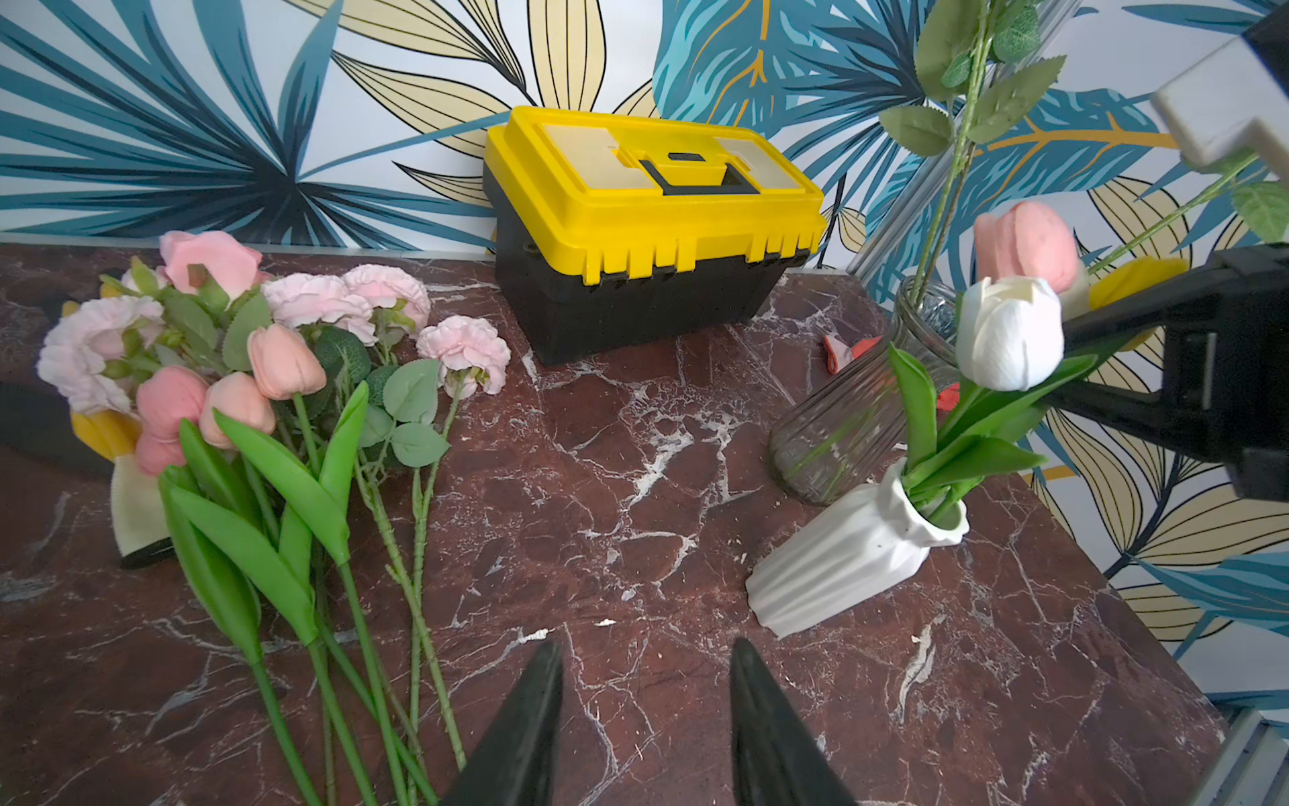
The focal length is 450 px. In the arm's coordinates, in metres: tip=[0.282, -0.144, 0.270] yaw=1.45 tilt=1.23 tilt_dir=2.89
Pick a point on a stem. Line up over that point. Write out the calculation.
Stem: pixel (257, 667)
Going straight down, the gripper lands at: (498, 775)
Error right in the image ≈ -0.144 m
Error up in the image ≈ 0.040 m
Image right, in the arm's axes = (cos(yaw), sin(yaw)) = (cos(1.45), sin(1.45)) = (0.121, 0.993)
Image up, in the arm's axes = (-sin(yaw), cos(yaw)) = (-0.993, 0.121)
Move = error right × image right + error up × image up = -0.144 × (0.121, 0.993) + 0.040 × (-0.993, 0.121) = (-0.057, -0.138) m
New position = tip + move = (0.282, -0.144) + (-0.057, -0.138) = (0.225, -0.282) m
Distance to move = √((-0.057)² + (-0.138)²) = 0.149 m
Lined up before moving (within 0.02 m)? 0.149 ≥ 0.02, so no
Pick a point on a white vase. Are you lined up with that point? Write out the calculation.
White vase: pixel (866, 544)
Going straight down, the gripper lands at: (498, 775)
Error right in the image ≈ 0.188 m
Error up in the image ≈ 0.102 m
Image right, in the arm's axes = (cos(yaw), sin(yaw)) = (cos(1.45), sin(1.45)) = (0.121, 0.993)
Image up, in the arm's axes = (-sin(yaw), cos(yaw)) = (-0.993, 0.121)
Move = error right × image right + error up × image up = 0.188 × (0.121, 0.993) + 0.102 × (-0.993, 0.121) = (-0.079, 0.199) m
New position = tip + move = (0.282, -0.144) + (-0.079, 0.199) = (0.203, 0.055) m
Distance to move = √((-0.079)² + 0.199²) = 0.214 m
Lined up (within 0.02 m)? 0.214 ≥ 0.02, so no
